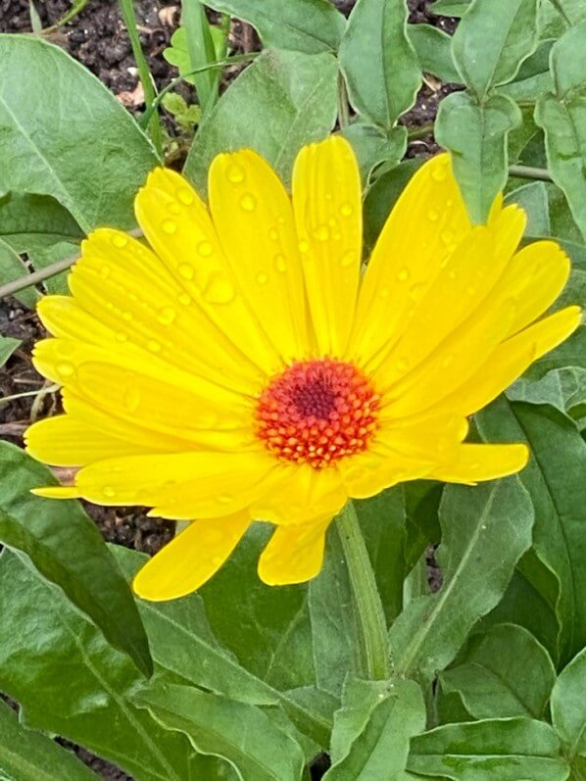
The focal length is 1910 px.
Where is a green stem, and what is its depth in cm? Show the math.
Position in the image: (365, 598)
Opposite edges: (347, 504), (380, 678)
Span in pixels = sqrt((380 - 347)**2 + (678 - 504)**2) = 177 px
Actual span ~ 2.1 cm
Distance from the camera = focal length * actual span / span in pixels = 1910 * 2.1 / 177 = 22.7 cm
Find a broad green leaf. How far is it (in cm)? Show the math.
Position in the image: (255, 629)
Opposite edges: (114, 547), (329, 711)
Span in pixels = sqrt((329 - 114)**2 + (711 - 547)**2) = 270 px
Actual span ~ 3.8 cm
Distance from the camera = focal length * actual span / span in pixels = 1910 * 3.8 / 270 = 26.9 cm
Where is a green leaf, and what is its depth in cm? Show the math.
Position in the image: (465, 572)
Opposite edges: (409, 674), (514, 478)
Span in pixels = sqrt((514 - 409)**2 + (674 - 478)**2) = 222 px
Actual span ~ 2.9 cm
Distance from the camera = focal length * actual span / span in pixels = 1910 * 2.9 / 222 = 25.0 cm
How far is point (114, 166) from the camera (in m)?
0.276
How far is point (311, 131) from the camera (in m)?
0.261
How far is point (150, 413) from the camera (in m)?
0.229
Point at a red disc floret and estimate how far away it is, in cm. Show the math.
Position in the image: (317, 413)
Opposite edges: (258, 427), (378, 397)
Span in pixels = sqrt((378 - 258)**2 + (427 - 397)**2) = 124 px
Actual span ~ 1.6 cm
Distance from the camera = focal length * actual span / span in pixels = 1910 * 1.6 / 124 = 24.6 cm
